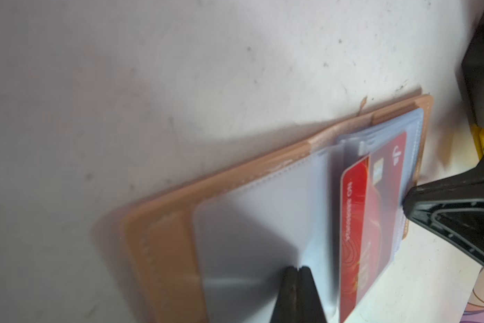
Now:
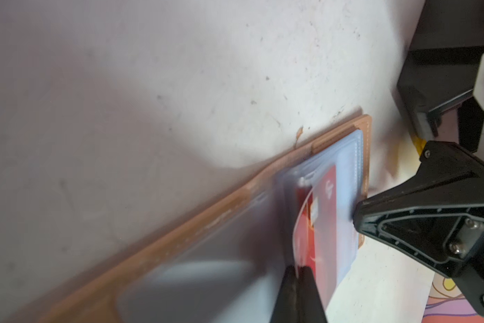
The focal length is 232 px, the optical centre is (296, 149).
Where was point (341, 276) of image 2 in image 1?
[390, 258]
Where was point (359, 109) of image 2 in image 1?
[419, 88]
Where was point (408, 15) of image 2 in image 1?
out of view
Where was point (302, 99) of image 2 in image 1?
[369, 67]
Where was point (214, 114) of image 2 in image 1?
[292, 71]
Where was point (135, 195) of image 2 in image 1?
[223, 141]
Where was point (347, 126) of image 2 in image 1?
[408, 102]
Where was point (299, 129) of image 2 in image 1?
[363, 99]
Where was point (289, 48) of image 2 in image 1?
[362, 11]
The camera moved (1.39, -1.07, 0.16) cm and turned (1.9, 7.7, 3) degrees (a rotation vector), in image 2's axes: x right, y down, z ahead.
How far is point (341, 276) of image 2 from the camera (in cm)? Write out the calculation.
Match in image 1: (390, 258)
Lens distortion: small, but non-square pixels can throw off triangulation
Depth by eye ≈ 15.4 cm
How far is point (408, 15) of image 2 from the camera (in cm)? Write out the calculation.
Match in image 1: out of view, so can't triangulate
Depth by eye ≈ 18.4 cm
